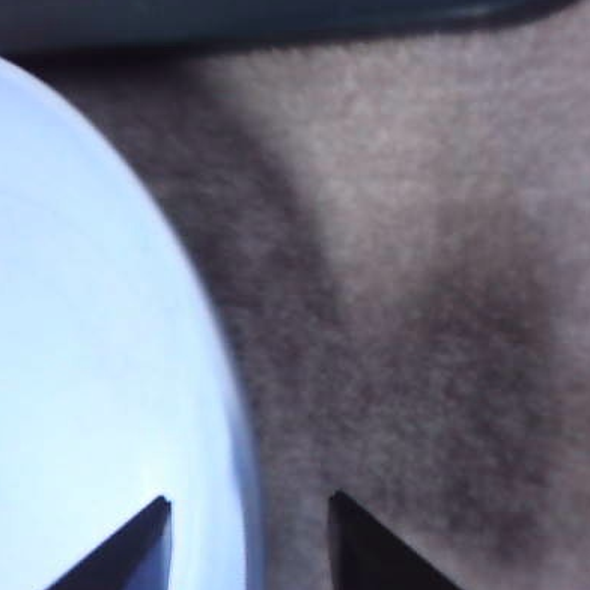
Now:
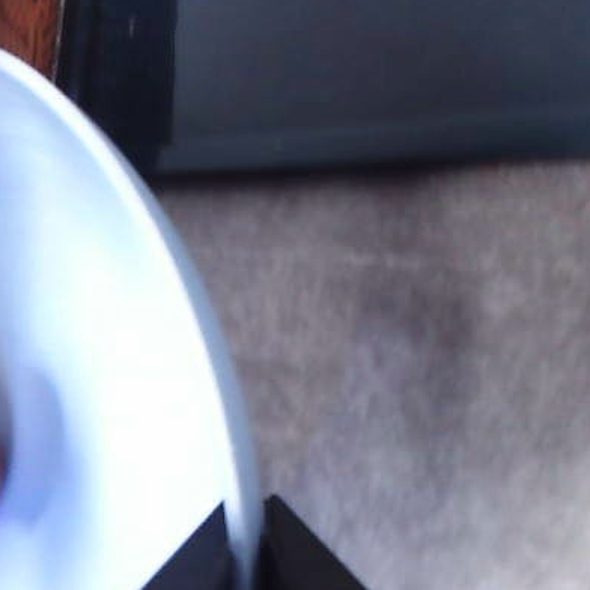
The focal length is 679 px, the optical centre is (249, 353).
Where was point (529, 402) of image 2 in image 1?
[301, 366]
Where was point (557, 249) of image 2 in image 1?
[324, 163]
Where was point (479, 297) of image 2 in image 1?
[237, 231]
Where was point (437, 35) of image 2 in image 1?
out of view
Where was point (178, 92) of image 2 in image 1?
out of view
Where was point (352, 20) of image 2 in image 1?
out of view
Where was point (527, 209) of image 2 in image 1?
[286, 110]
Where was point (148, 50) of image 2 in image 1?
out of view
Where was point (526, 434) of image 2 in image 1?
[299, 406]
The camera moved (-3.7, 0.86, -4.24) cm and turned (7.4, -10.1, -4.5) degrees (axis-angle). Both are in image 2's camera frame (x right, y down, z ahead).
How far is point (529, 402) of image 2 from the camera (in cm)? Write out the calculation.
In image 1: (301, 366)
Lens distortion: small
Without the rotation = (301, 366) rotated by (-7.4, 10.1, 4.5) degrees = (421, 465)
Parallax in x = 421 - 529 = -108 px
Pixels from centre = 421 - 249 = 172 px
Depth = (focal length * move right - pixels from centre * move ahead) / parallax = (679 * (-3.7) - 172 * (-4.24)) / (-108) = (-2512.3 - (-729.28)) / (-108) = -1783.02 / (-108) = 16.5 cm
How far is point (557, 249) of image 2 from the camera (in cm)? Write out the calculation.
In image 1: (324, 163)
Lens distortion: small
Without the rotation = (324, 163) rotated by (-7.4, 10.1, 4.5) degrees = (457, 261)
Parallax in x = 457 - 557 = -100 px
Pixels from centre = 457 - 249 = 208 px
Depth = (focal length * move right - pixels from centre * move ahead) / parallax = (679 * (-3.7) - 208 * (-4.24)) / (-100) = (-2512.3 - (-881.92)) / (-100) = -1630.38 / (-100) = 16.3 cm
